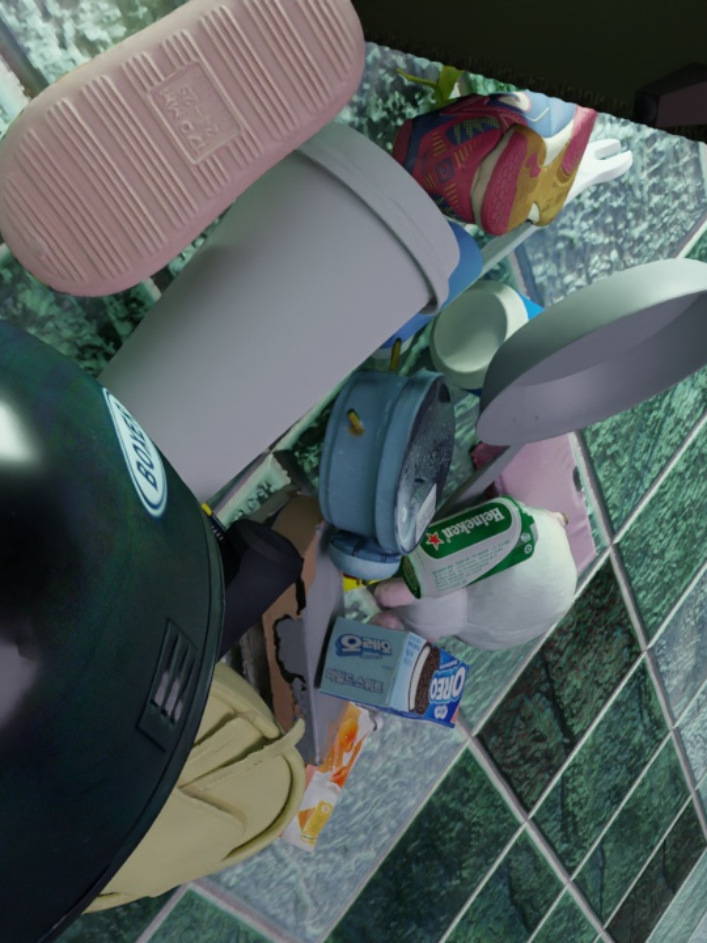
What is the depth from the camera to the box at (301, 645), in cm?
83.2
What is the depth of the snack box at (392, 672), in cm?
91.1
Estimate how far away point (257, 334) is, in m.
0.587
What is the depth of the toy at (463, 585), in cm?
97.3
